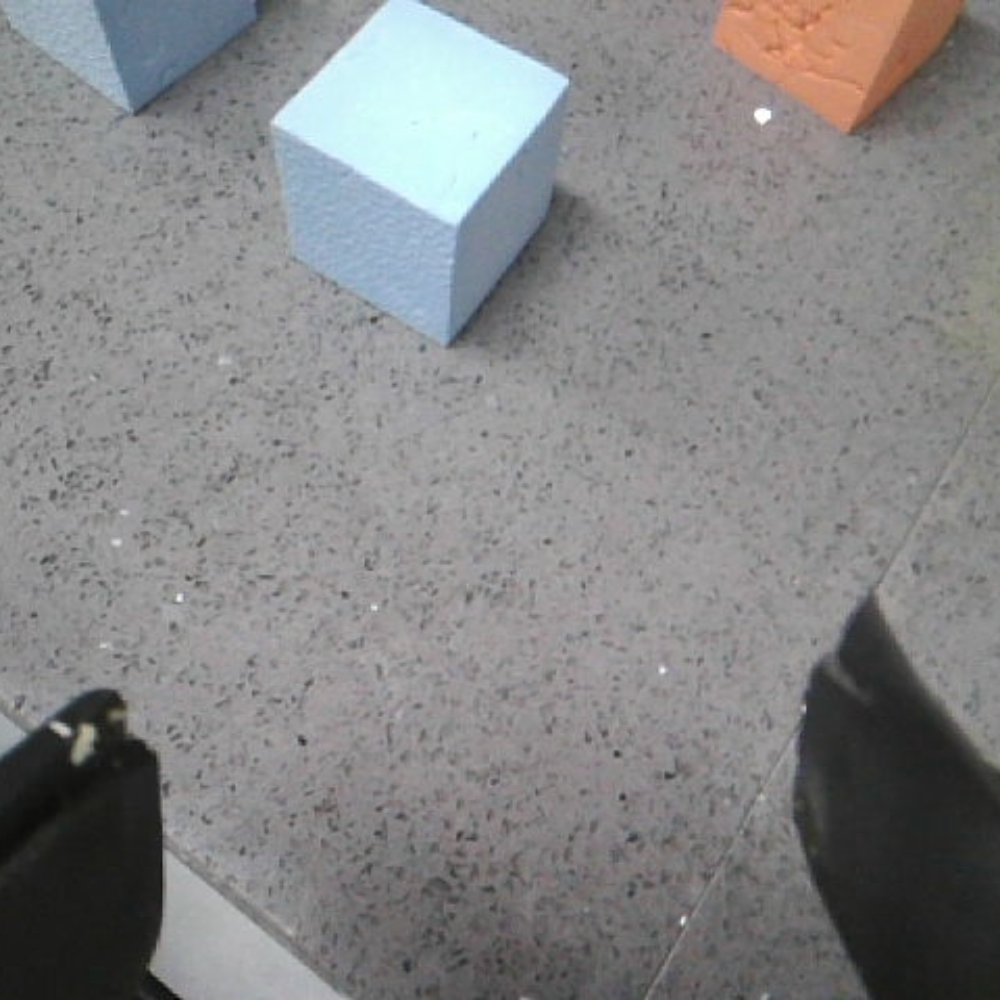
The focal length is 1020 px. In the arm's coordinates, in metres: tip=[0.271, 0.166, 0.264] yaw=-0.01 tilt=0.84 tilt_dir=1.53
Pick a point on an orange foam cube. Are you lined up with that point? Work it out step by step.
Orange foam cube: pixel (842, 53)
Going straight down, the gripper lands at: (451, 892)
Error right in the picture ≈ 0.128 m
Error up in the picture ≈ 0.247 m
Picture right, in the arm's axes = (cos(yaw), sin(yaw)) = (cos(-0.01), sin(-0.01)) = (1.000, -0.010)
Picture up, in the arm's axes = (-sin(yaw), cos(yaw)) = (0.010, 1.000)
Move = error right × picture right + error up × picture up = 0.128 × (1.000, -0.010) + 0.247 × (0.010, 1.000) = (0.130, 0.246) m
Target = tip + move = (0.271, 0.166) + (0.130, 0.246) = (0.401, 0.412) m
Length of the move = √(0.130² + 0.246²) = 0.278 m
Lined up (within 0.02 m)? 0.278 ≥ 0.02, so no
